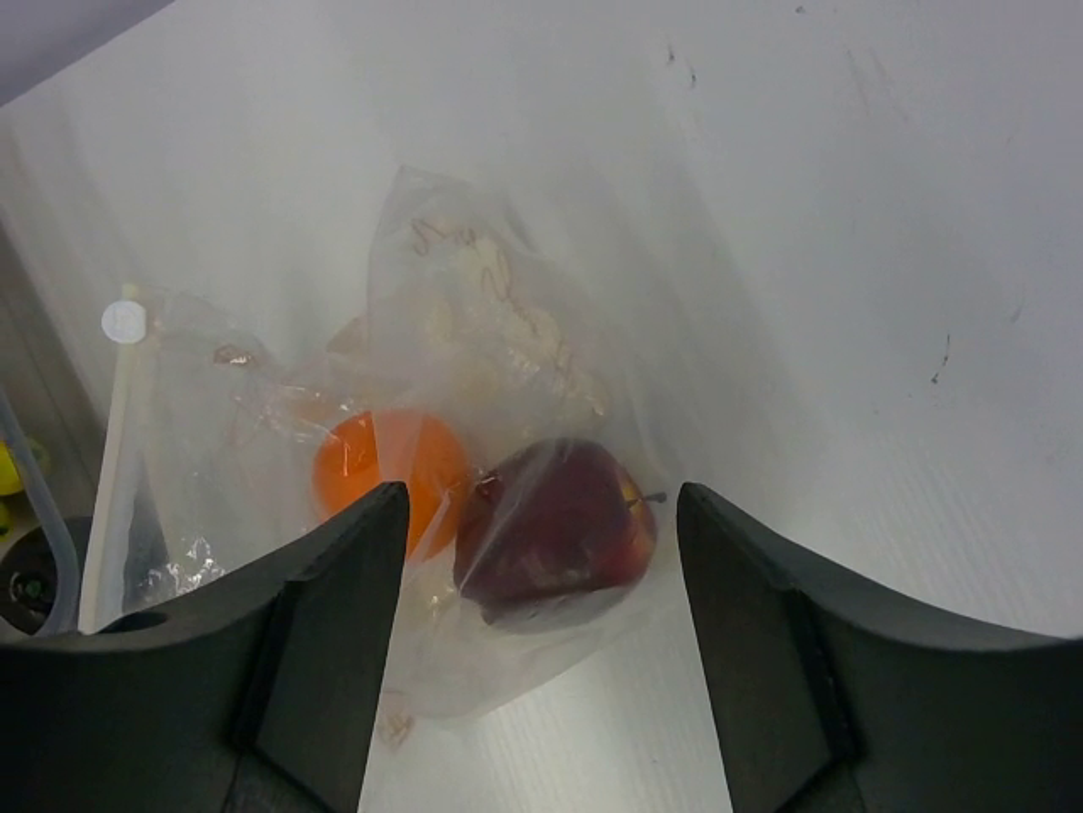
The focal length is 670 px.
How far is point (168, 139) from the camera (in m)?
0.426
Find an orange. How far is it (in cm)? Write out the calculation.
Position in the image: (378, 447)
Edge pixels: (328, 439), (460, 507)
Size in the image = √((460 − 328)² + (507 − 439)²) = 148 px
Physical size ≈ 7.0 cm
Distance from the camera = focal length × physical size ÷ size in the image = 670 × 7.0 ÷ 148 = 31.7 cm
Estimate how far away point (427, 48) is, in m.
0.385
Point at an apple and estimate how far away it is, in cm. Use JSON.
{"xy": [559, 532], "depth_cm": 27.9}
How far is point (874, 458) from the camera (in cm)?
29.8
